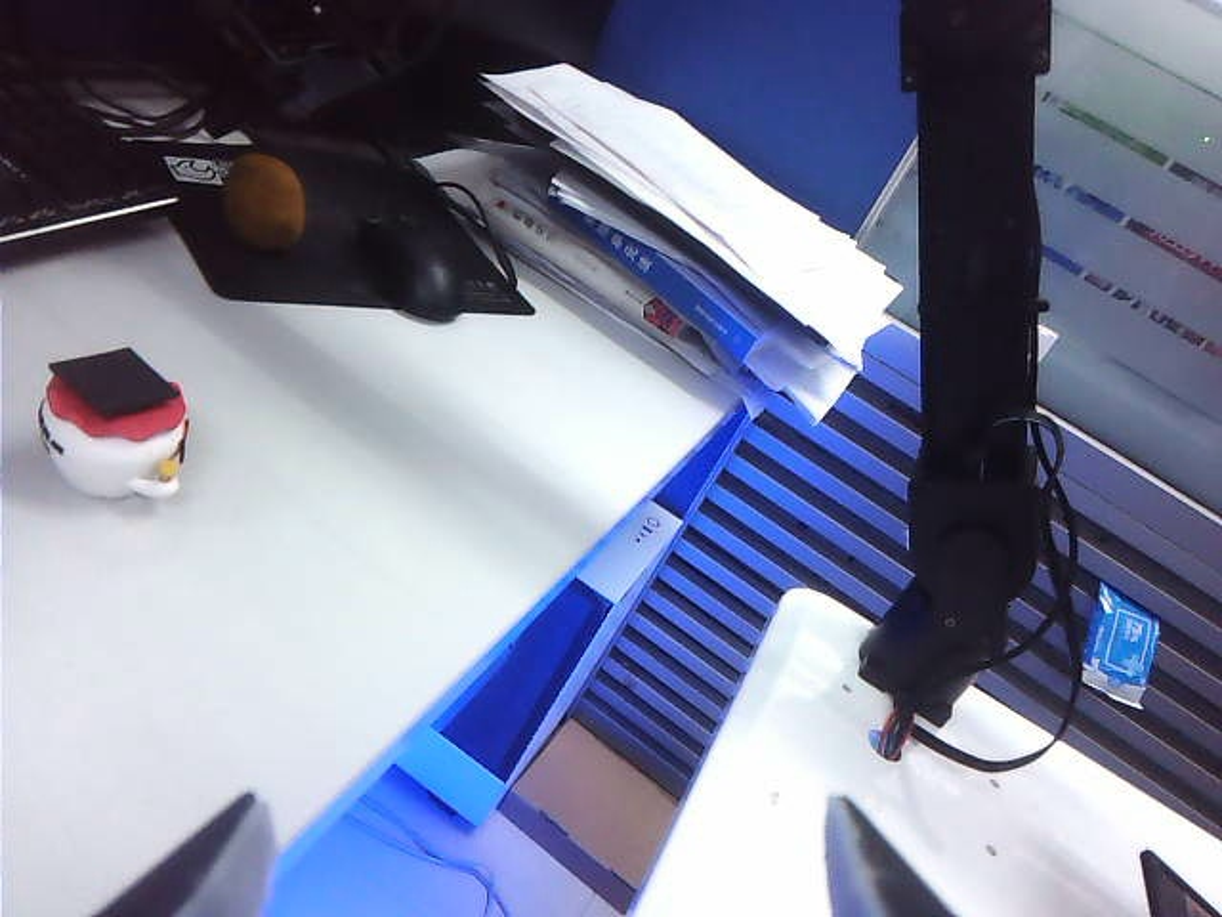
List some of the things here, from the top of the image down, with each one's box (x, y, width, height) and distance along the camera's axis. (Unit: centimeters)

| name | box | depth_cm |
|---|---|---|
| black keyboard | [0, 61, 176, 182] | 50.2 |
| white paper stack | [485, 65, 416, 300] | 73.7 |
| black mouse pad | [162, 141, 373, 174] | 73.2 |
| orange brown round object | [221, 153, 85, 97] | 58.2 |
| blue book | [550, 195, 214, 174] | 72.4 |
| black computer mouse | [357, 216, 105, 105] | 63.7 |
| white red cartoon figurine | [38, 348, 151, 151] | 35.0 |
| blue snack packet | [1083, 583, 76, 124] | 96.4 |

